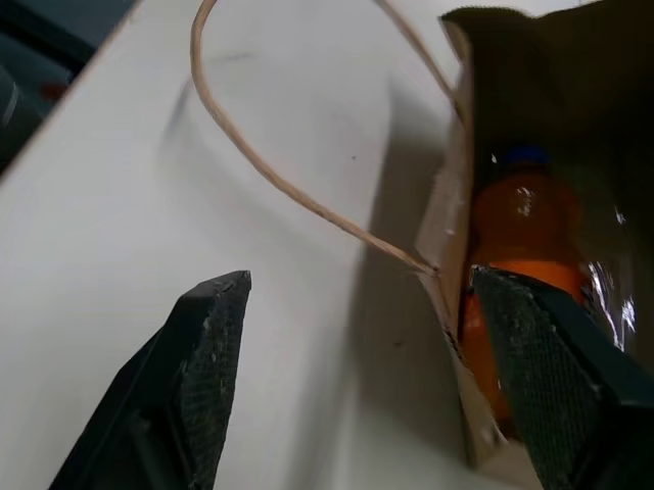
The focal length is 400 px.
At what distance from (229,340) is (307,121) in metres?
0.144

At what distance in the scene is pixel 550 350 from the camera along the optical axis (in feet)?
0.229

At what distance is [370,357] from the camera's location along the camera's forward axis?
0.597 feet

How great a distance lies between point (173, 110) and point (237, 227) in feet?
0.179

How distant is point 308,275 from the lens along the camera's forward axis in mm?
176

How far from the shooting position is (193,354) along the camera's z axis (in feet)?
0.214

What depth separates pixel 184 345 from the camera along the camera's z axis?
6.7 cm

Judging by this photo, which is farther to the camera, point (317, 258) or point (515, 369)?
point (317, 258)

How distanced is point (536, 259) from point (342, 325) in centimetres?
9.3

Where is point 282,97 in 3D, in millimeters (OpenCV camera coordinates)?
(-20, -72, 197)

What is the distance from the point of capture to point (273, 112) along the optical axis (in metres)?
0.190

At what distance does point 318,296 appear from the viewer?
176 mm

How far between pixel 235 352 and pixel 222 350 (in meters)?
0.010

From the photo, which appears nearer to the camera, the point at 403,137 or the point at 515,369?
the point at 515,369

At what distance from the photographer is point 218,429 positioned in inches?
2.97

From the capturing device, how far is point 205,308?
0.075 meters

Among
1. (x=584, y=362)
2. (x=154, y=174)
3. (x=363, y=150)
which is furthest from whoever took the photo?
(x=363, y=150)

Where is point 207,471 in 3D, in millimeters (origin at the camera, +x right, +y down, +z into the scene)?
(-21, 40, 71)

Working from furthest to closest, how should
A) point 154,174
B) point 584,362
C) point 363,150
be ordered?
point 363,150 → point 154,174 → point 584,362

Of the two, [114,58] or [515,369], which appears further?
[114,58]

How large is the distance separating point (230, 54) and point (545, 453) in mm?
188

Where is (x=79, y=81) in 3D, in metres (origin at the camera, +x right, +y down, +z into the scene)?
(-0.093, -0.062, 0.152)

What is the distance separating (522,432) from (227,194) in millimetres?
130
